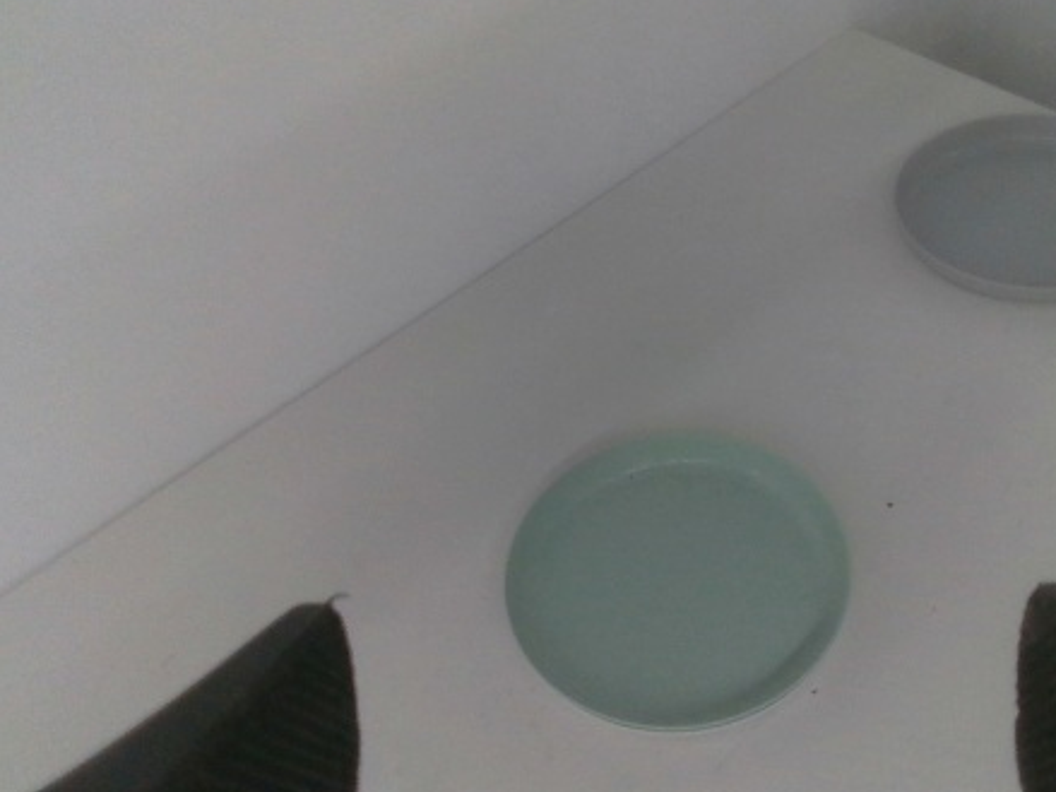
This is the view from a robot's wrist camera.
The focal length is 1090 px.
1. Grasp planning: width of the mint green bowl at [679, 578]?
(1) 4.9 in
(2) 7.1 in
2
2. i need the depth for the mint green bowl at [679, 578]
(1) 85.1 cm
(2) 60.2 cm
2
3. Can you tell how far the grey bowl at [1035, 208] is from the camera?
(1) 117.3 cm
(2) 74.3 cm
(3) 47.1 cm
2
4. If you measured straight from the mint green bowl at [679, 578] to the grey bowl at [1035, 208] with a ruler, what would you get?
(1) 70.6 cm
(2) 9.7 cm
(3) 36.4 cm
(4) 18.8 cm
3
